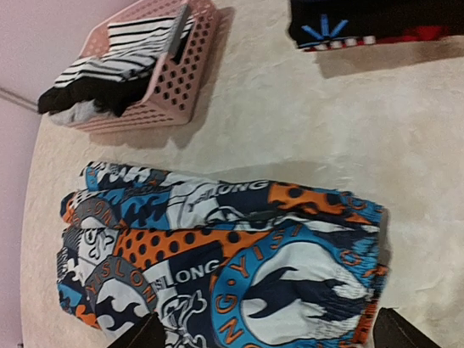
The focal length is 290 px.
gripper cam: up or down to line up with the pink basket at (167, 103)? up
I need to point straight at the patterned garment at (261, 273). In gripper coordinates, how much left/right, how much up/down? left by 0.2 in, down by 3.0 in
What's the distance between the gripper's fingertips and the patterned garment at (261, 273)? approximately 5.4 in
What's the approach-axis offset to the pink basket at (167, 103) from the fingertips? approximately 10.4 in
